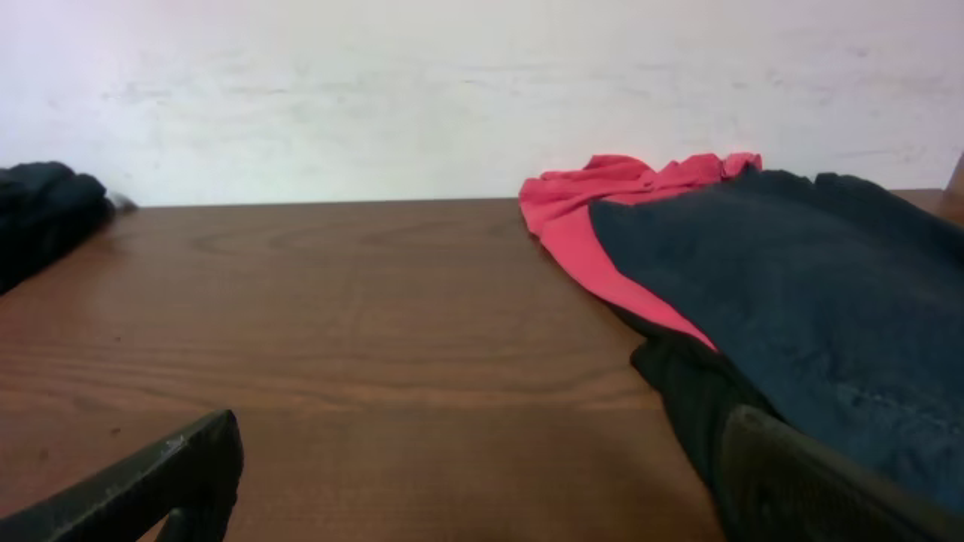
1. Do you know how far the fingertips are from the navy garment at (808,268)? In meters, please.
0.383 meters
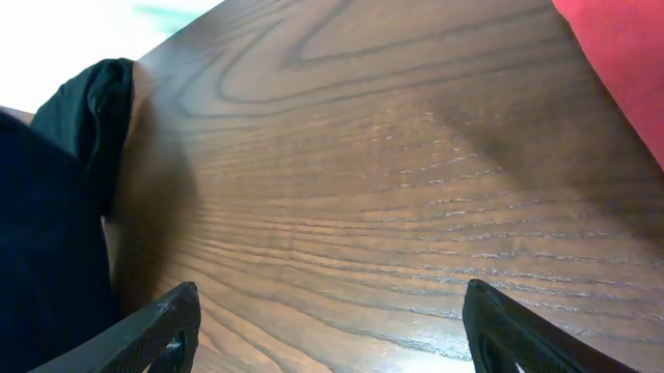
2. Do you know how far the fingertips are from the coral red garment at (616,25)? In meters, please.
0.153 meters
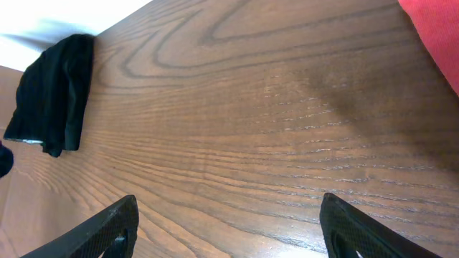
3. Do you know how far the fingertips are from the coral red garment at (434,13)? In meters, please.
0.159 meters
